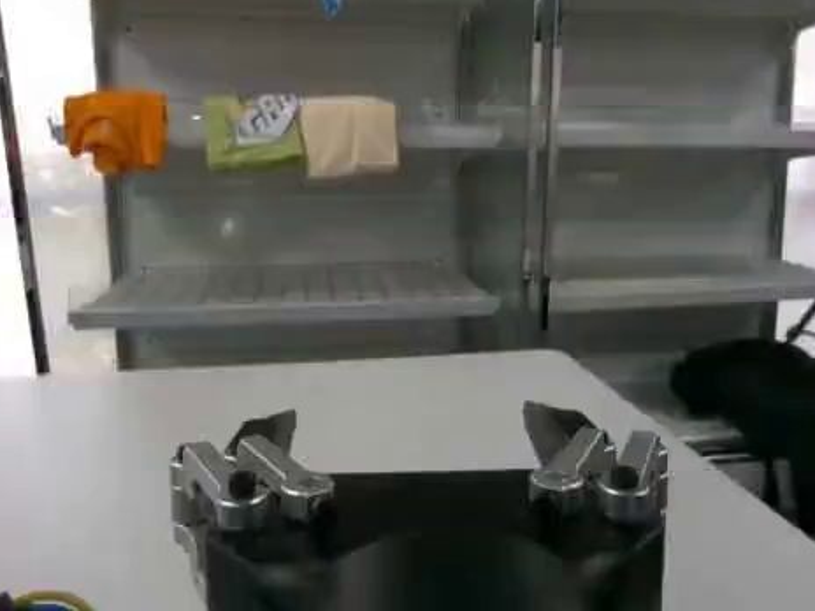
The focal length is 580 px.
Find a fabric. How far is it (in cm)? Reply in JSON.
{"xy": [115, 118], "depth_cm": 110.5}
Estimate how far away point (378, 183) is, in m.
1.579
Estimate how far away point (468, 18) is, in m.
1.509
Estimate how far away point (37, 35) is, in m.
1.592
